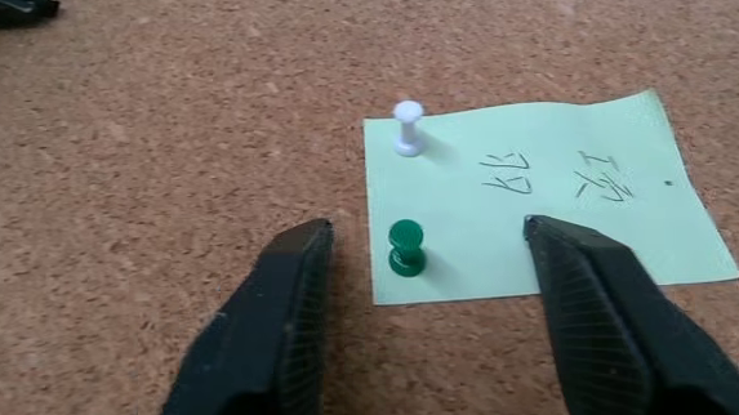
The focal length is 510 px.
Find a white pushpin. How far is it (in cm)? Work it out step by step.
Position in the image: (409, 143)
Opposite edges: (407, 101), (409, 156)
Apparent size = √((409 − 407)² + (156 − 101)²) = 55 px
True size ≈ 1.4 cm
Depth = focal length × true size ÷ apparent size = 510 × 1.4 ÷ 55 = 13.0 cm
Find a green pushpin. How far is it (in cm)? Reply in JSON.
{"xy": [406, 258], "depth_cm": 10.2}
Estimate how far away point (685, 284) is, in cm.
10.4
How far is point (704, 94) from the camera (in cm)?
13.6
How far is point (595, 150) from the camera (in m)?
0.124
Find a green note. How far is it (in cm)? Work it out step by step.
Position in the image: (599, 168)
Opposite edges: (369, 209), (690, 186)
Apparent size = √((690 − 369)² + (209 − 186)²) = 322 px
True size ≈ 7.5 cm
Depth = focal length × true size ÷ apparent size = 510 × 7.5 ÷ 322 = 11.9 cm
